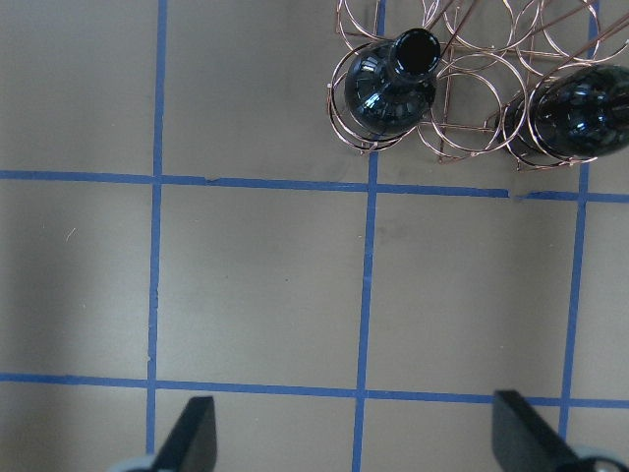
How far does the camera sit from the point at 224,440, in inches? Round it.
21 inches
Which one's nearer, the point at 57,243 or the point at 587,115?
the point at 587,115
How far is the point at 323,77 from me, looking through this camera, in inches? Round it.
20 inches
